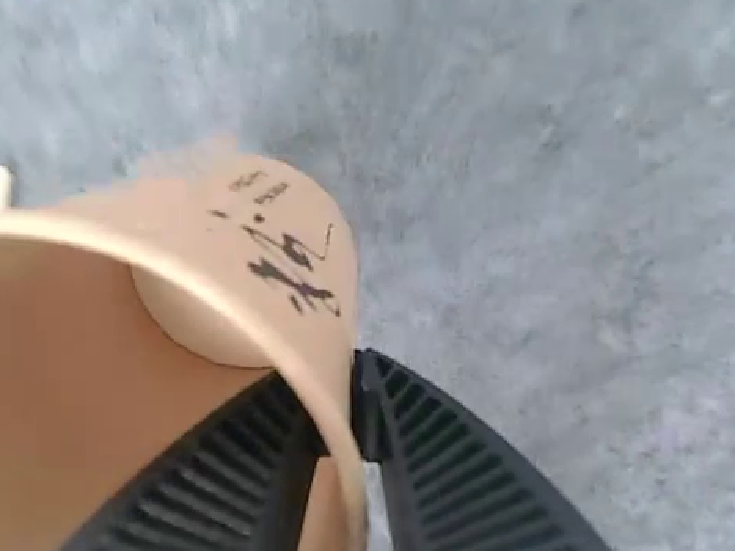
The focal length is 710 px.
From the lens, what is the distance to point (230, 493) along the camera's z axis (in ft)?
0.309

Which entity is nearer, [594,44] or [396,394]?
[396,394]

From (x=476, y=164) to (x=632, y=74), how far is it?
0.056m

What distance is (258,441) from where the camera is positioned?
105 millimetres

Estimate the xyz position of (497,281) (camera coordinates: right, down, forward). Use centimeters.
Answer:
(4.1, 0.2, 22.4)

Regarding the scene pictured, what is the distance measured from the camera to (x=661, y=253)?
0.223 metres

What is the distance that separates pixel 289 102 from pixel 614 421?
145 mm

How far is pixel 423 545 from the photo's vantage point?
3.41 inches

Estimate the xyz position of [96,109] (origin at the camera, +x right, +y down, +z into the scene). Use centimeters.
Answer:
(-8.3, -5.1, 22.1)

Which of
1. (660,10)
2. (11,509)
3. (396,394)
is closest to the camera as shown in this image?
(396,394)

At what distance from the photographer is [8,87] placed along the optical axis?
0.723ft

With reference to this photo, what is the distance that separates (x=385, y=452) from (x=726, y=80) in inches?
7.04

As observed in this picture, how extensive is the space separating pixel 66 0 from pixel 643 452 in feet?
0.752

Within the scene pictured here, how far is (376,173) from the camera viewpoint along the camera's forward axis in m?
0.222

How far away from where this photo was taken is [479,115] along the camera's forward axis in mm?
220

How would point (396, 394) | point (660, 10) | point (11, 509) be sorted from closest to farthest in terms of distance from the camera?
point (396, 394) < point (11, 509) < point (660, 10)

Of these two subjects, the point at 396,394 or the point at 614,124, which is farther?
the point at 614,124

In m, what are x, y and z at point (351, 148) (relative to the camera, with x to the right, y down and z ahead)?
(-0.005, -0.040, 0.221)

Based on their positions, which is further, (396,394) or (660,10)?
(660,10)

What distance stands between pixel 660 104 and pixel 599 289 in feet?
0.202

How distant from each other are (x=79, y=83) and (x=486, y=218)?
0.132 meters

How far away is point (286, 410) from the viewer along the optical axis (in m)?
0.113

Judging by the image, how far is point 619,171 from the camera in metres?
0.221
